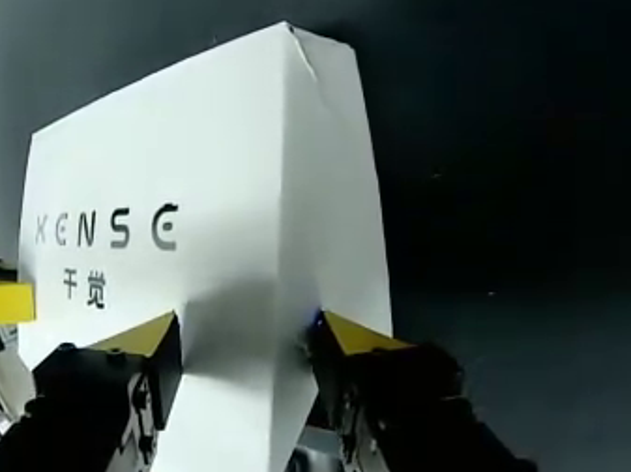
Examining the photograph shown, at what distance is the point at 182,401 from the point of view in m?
0.122

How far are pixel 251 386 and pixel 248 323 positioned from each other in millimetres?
20

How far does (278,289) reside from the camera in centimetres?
10.7

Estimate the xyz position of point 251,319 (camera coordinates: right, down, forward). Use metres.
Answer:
(-0.017, 0.024, 0.110)

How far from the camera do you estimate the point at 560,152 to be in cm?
10.9

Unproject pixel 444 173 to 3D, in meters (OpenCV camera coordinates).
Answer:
(0.045, -0.020, 0.131)

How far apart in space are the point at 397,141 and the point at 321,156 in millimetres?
35

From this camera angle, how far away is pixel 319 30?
0.133m

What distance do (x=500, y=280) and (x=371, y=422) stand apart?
86mm

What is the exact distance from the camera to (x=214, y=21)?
0.152 meters

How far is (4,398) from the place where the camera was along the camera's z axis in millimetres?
2003

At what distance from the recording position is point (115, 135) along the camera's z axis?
143mm

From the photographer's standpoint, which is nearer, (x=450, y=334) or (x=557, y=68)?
(x=557, y=68)

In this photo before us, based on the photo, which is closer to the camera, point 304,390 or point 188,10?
point 304,390

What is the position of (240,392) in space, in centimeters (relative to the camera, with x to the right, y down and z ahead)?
(-2.1, 4.8, 11.2)

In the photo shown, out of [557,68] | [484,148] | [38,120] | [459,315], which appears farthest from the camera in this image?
[38,120]

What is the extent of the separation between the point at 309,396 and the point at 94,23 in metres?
0.236

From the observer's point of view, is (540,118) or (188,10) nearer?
(540,118)

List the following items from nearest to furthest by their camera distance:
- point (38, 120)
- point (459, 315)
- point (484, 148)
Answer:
point (484, 148)
point (459, 315)
point (38, 120)

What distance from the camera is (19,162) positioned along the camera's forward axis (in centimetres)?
30.9

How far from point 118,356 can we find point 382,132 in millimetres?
110

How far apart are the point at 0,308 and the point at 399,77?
0.210 metres

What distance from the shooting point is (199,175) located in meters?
0.120
